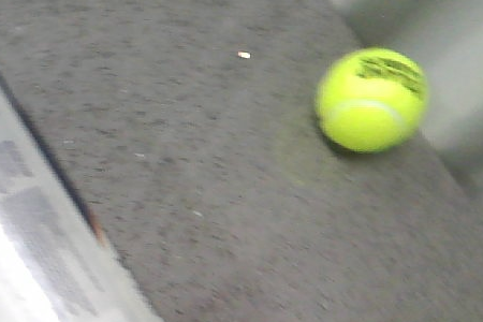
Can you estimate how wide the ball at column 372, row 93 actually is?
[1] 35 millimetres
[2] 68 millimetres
[2] 68 millimetres
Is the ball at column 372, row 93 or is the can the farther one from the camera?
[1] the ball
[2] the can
[1] the ball
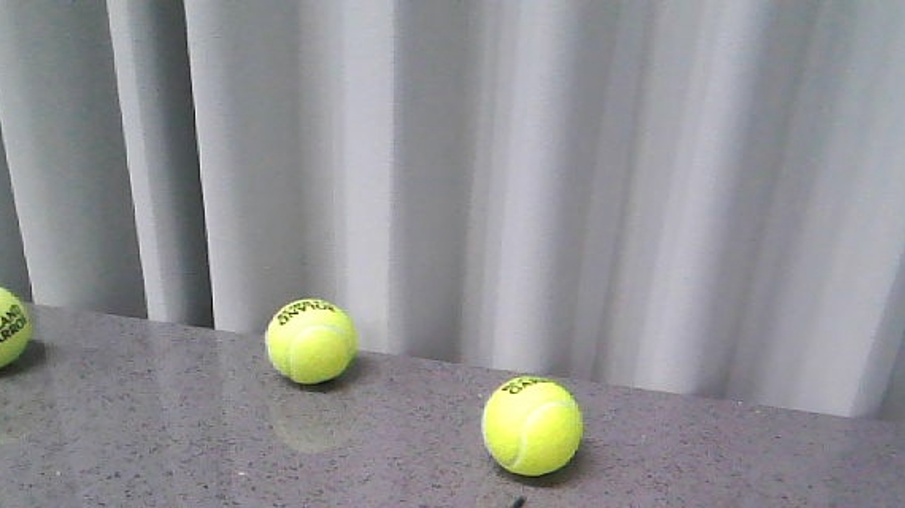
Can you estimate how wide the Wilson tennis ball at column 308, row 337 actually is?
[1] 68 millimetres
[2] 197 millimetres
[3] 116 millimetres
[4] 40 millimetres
[1] 68 millimetres
